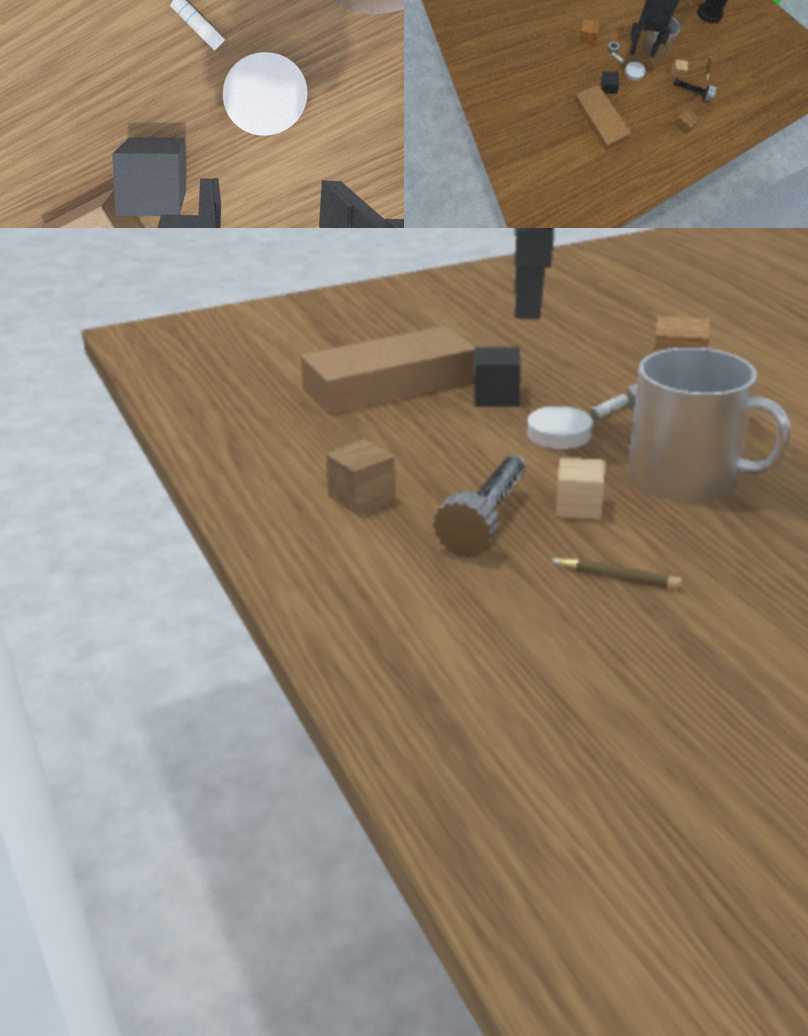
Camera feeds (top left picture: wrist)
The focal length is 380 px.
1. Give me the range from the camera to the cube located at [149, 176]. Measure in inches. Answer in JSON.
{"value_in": 9.6}
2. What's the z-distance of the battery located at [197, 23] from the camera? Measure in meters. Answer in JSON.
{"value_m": 0.256}
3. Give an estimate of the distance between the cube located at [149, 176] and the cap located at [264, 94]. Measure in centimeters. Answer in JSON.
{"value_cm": 9.6}
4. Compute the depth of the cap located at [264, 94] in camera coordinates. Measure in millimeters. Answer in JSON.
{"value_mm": 258}
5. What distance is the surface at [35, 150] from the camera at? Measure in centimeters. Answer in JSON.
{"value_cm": 29.0}
